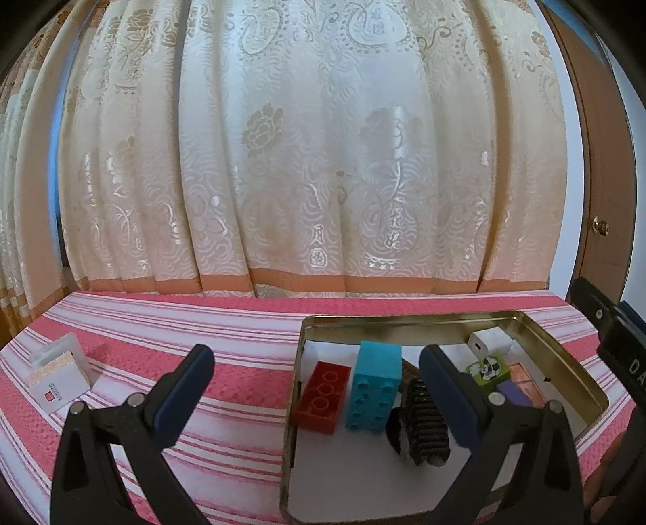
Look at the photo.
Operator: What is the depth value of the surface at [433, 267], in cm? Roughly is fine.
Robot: 40 cm
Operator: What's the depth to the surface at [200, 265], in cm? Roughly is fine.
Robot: 37 cm
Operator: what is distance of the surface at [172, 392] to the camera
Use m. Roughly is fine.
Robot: 0.07 m
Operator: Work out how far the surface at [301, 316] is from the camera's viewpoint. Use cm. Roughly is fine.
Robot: 35 cm
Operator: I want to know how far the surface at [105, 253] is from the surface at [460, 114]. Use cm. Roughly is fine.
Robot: 70 cm
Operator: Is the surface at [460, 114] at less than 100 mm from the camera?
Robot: Nope
